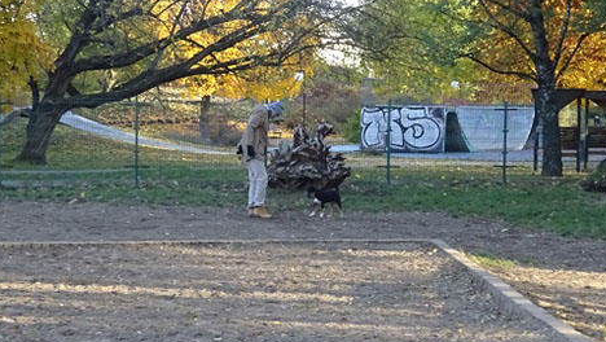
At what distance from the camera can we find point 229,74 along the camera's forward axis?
24629 millimetres

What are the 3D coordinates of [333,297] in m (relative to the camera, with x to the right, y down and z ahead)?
(0.25, 1.02, 7.51)

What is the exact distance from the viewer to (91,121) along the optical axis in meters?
33.1

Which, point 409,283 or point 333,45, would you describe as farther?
point 333,45

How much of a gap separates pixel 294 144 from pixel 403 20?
21.9ft

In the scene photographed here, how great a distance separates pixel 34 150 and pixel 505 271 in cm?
1770

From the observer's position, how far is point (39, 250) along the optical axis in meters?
9.74

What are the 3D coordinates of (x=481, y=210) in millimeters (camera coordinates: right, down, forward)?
(2677, 594, 13986)

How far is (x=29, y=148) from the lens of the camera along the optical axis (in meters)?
24.0

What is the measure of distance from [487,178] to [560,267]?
36.7ft

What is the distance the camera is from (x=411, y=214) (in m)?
13.7

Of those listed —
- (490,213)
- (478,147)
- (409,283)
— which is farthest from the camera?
(478,147)

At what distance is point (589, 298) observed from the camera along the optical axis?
7.55 metres

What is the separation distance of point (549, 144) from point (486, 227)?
8985mm

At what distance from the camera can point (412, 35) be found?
2168 centimetres

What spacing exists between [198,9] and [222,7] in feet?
1.84

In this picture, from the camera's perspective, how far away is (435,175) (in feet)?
67.9

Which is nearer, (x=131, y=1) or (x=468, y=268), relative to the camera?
(x=468, y=268)

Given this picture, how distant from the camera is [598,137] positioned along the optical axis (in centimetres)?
2498

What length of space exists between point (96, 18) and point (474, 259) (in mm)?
16789

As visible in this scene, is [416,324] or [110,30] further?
[110,30]

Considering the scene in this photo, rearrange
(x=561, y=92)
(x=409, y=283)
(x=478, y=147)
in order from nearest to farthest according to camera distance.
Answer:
(x=409, y=283) < (x=561, y=92) < (x=478, y=147)

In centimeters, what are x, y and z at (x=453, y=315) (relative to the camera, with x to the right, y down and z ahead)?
(111, 106, 682)
